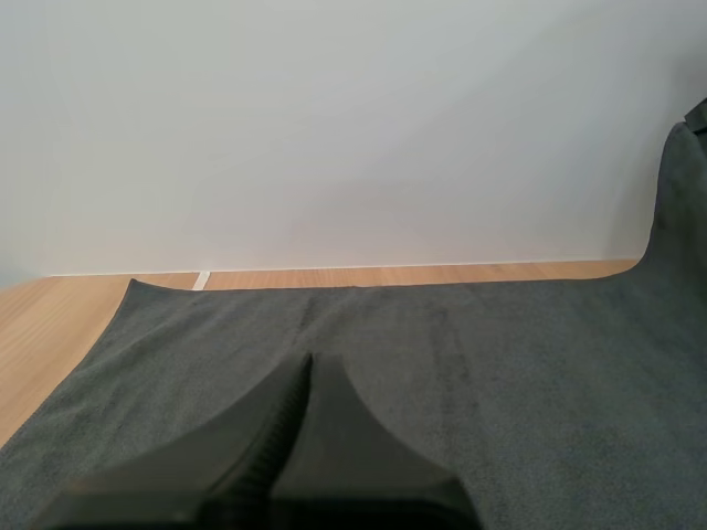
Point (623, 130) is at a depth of 441 mm.
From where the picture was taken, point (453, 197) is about 467 mm away.
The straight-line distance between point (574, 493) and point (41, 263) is 552 mm.
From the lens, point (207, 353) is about 358 mm away.
